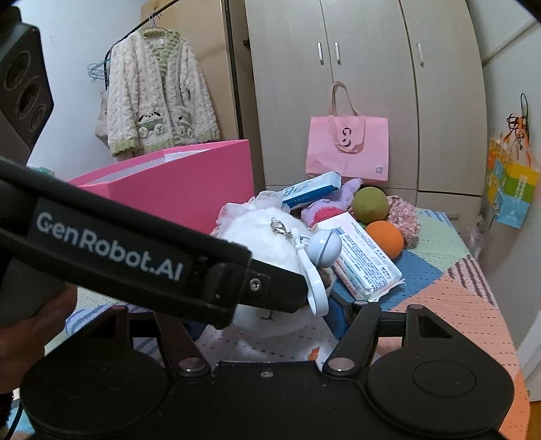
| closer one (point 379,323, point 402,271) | point 379,323 |
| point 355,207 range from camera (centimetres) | 25 |
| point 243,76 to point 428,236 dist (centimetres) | 130 |
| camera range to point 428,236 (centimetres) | 27 |
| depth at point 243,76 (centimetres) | 118 |
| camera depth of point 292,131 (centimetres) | 103 |
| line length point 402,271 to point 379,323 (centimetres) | 16 |
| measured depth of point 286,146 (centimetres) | 107 |
